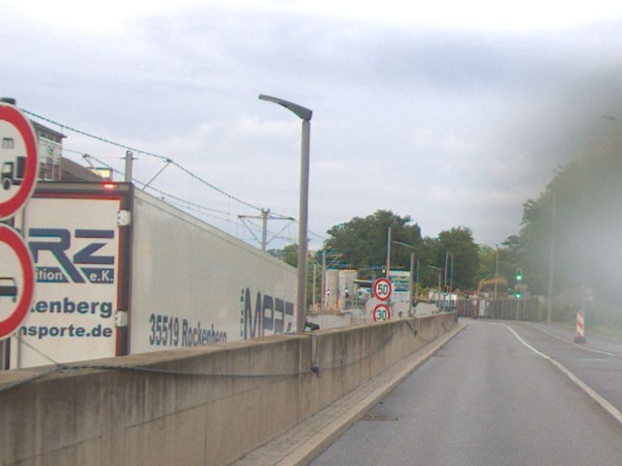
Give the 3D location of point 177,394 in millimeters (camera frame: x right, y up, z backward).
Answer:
(-913, -1073, -9993)

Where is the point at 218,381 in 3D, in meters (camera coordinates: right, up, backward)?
(-0.73, -1.13, -11.45)

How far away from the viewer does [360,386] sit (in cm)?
2372

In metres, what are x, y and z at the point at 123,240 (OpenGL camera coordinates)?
(-1.94, -0.09, -15.38)

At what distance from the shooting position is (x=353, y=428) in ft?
56.9

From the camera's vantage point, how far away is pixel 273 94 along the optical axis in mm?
17748

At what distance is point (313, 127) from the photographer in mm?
17868

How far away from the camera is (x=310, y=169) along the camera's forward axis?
704 inches

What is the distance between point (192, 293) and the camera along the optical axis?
18.6 m

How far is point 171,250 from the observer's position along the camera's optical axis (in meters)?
17.5

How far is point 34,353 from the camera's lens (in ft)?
49.7

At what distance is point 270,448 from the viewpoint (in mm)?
13627

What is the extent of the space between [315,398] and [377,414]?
209cm
